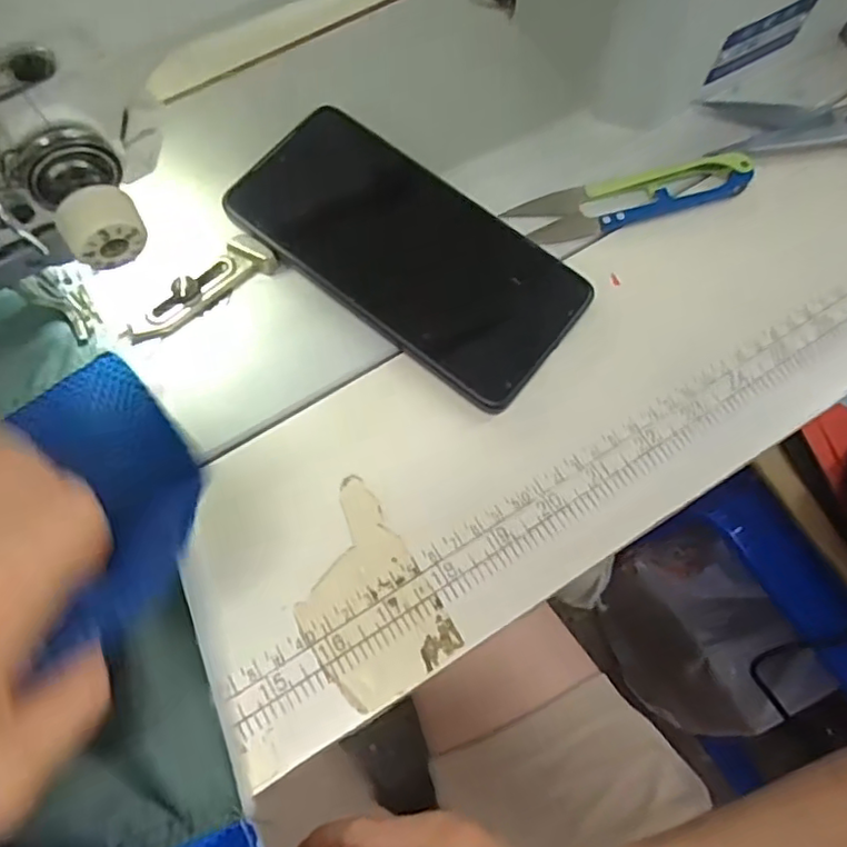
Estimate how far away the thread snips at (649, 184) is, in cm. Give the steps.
Opposite edges: (503, 218), (751, 160)
Actual size ≈ 12.1 cm
Size in pixels = sqrt((751 - 503)^2 + (218 - 160)^2) = 255 px
Focal length ≈ 670 px
Depth = focal length * actual size / size in pixels = 670 * 12.1 / 255 = 31.8 cm
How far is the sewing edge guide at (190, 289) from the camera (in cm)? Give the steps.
Opposite edges: (121, 336), (268, 248)
Actual size ≈ 7.7 cm
Size in pixels = sqrt((268 - 121)^2 + (336 - 248)^2) = 171 px
Depth = focal length * actual size / size in pixels = 670 * 7.7 / 171 = 30.2 cm
